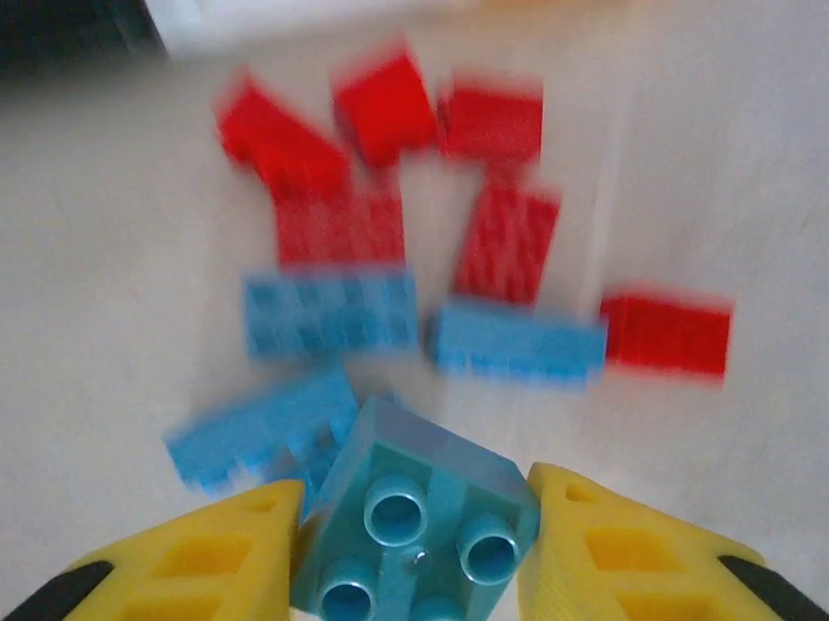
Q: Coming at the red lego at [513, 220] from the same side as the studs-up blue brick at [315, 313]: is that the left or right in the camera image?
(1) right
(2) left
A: 2
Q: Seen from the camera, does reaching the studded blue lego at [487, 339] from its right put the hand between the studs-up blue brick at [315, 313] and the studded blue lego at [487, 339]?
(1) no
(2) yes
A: 1
